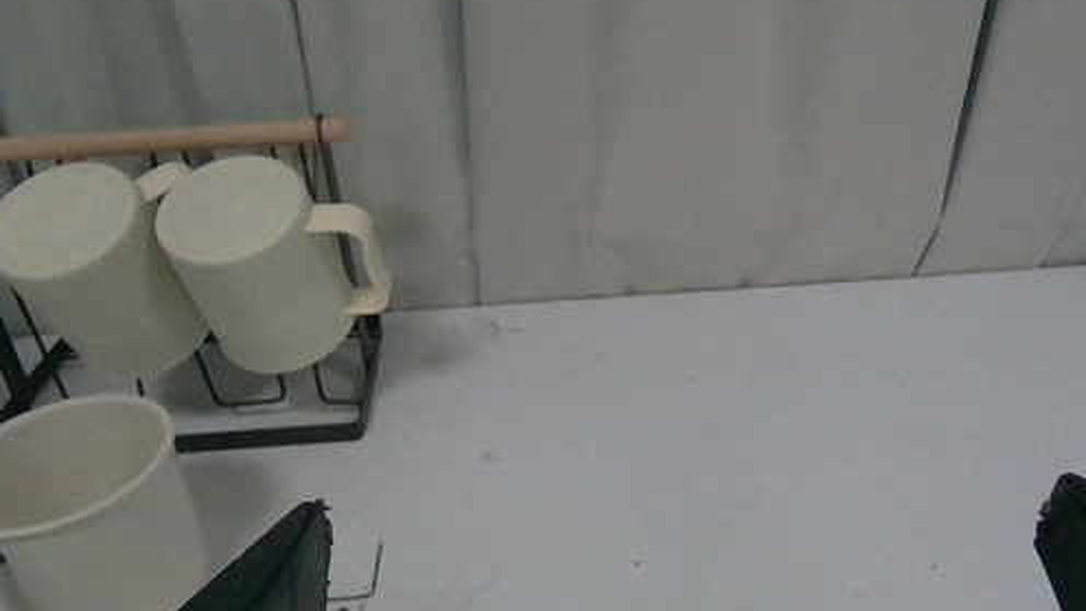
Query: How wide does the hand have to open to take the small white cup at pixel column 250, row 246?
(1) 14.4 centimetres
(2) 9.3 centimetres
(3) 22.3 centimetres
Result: (2) 9.3 centimetres
